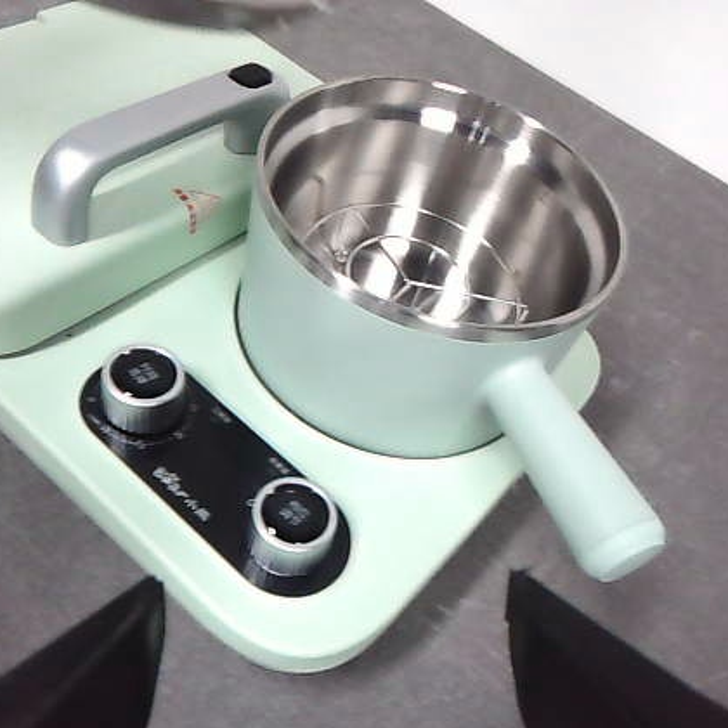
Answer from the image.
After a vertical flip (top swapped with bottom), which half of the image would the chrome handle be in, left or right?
Left
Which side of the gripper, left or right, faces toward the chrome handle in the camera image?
Left
